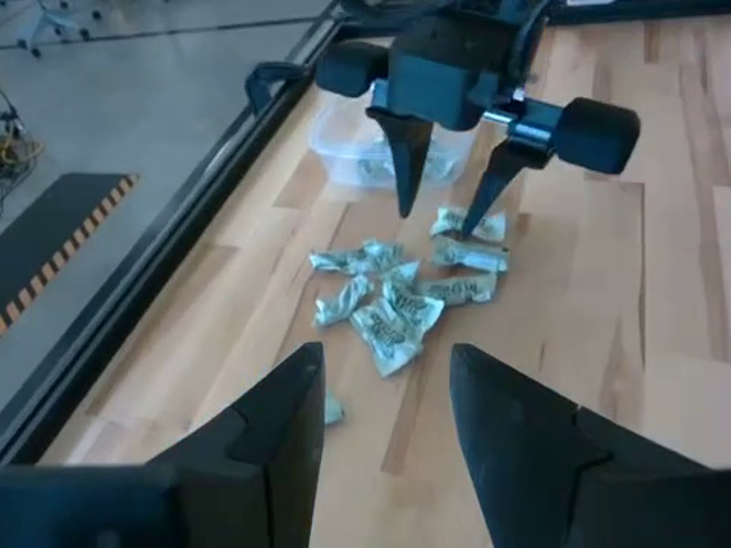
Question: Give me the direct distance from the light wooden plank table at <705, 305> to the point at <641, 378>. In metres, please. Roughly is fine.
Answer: approximately 0.07 metres

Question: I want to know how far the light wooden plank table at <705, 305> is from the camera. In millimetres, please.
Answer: approximately 308 millimetres

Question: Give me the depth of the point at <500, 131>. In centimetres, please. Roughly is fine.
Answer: approximately 46 centimetres

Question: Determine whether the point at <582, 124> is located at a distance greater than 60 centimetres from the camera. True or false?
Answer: false

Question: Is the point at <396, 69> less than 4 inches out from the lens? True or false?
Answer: false

